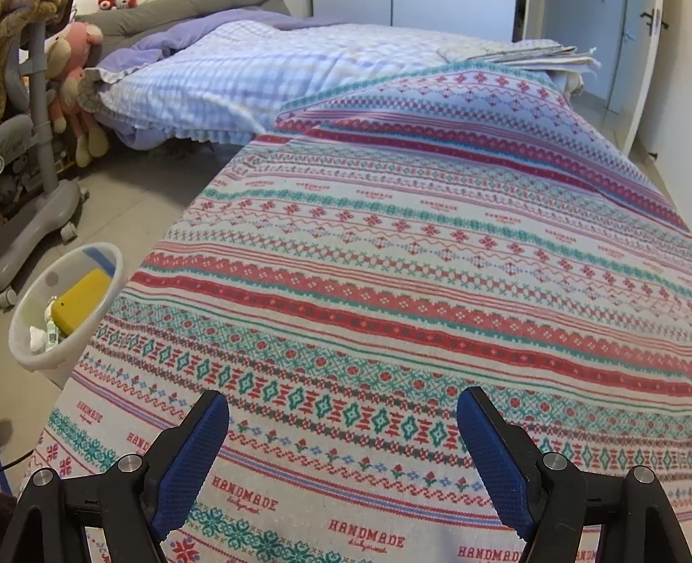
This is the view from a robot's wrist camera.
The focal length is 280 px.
Query: What's the distance from my viewpoint to the spot at (466, 206)?
Result: Approx. 31.0 centimeters
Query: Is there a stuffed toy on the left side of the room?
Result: Yes, a pink one
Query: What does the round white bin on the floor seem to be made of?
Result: It seems to be made of plastic.
Query: Which is nearer in depth, the patterned cloth at (414, 286) or the spot at (503, 79)?
Result: The patterned cloth at (414, 286)
Query: how far is the spot at (226, 382) from the spot at (333, 131) in real life
Result: Approx. 35.4 centimeters
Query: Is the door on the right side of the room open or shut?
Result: Open
